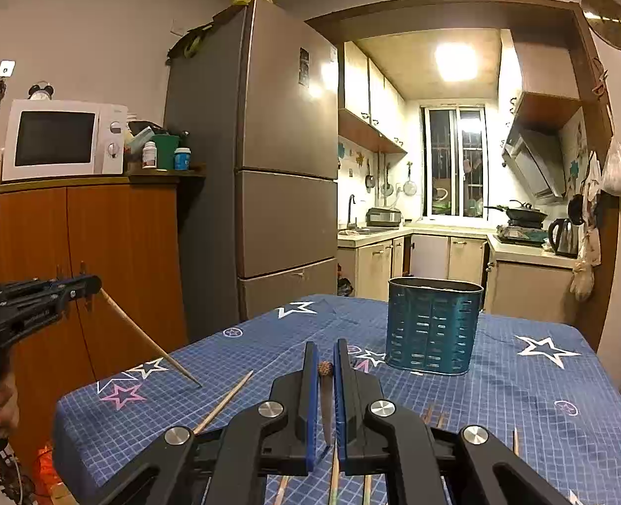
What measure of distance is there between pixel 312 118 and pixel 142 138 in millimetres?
660

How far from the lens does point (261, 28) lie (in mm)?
865

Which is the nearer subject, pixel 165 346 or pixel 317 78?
pixel 165 346

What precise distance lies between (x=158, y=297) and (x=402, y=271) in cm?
222.1

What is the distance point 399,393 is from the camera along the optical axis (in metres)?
0.382

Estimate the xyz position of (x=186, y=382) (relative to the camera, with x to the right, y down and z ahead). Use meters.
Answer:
(-0.195, 0.198, 0.416)

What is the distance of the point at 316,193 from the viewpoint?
4.020 ft

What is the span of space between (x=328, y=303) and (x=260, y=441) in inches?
30.49

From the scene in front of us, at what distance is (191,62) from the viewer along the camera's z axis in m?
1.085

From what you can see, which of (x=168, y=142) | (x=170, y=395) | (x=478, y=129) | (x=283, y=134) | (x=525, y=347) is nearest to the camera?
(x=170, y=395)

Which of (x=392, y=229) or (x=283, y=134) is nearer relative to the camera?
(x=283, y=134)

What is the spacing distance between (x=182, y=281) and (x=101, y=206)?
20.48 inches

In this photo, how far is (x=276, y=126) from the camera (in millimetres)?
998

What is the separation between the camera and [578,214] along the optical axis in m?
0.987

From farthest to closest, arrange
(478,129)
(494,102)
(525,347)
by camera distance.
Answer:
(478,129), (494,102), (525,347)

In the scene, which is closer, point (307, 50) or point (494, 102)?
point (307, 50)

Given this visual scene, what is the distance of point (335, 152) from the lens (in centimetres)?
132.9

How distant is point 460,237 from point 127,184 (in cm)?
279.2

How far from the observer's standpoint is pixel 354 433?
6.7 cm

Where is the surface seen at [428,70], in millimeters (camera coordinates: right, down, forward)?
(1085, -1728, 2344)

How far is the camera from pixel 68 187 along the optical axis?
65.6 centimetres

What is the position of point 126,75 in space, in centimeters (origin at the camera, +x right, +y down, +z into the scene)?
(-83.5, -80.8, 101.6)

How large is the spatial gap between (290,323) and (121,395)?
407 mm
